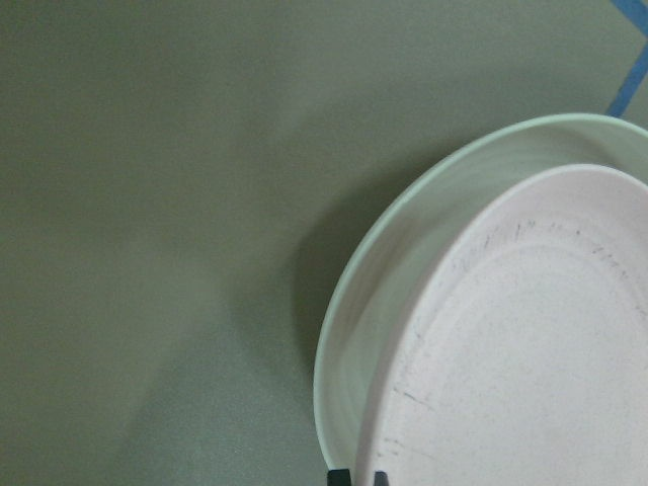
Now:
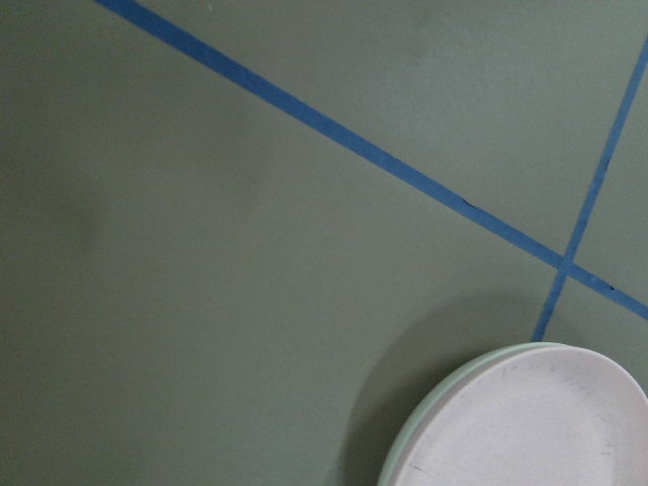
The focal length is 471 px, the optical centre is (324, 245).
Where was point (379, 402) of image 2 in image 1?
[365, 188]
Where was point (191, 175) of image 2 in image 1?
out of view
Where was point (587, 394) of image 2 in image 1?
out of view
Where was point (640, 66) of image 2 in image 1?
out of view
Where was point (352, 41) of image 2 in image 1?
out of view
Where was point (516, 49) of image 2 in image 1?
out of view
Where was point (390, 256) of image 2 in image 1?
out of view
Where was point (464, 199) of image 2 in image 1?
out of view
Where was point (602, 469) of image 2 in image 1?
out of view
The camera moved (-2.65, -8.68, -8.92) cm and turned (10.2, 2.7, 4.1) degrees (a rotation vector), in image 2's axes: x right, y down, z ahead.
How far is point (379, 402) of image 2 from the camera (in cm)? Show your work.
Match in image 1: (365, 188)
Lens distortion: small
With the camera's turn undone = (365, 188) rotated by (-10.2, -2.7, -4.1) degrees = (341, 270)
Parallax in y = 270 - 402 = -132 px
Pixels from centre = 270 - 245 = 25 px
Depth = (focal length × move down - pixels from centre × move ahead) / parallax = (471 × (-8.68) - 25 × (-8.92)) / (-132) = (-4088.28 - (-223)) / (-132) = -3865.28 / (-132) = 29.3 cm
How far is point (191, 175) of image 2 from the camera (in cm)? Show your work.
Match in image 1: out of view, so can't triangulate
Depth ≈ 24.3 cm
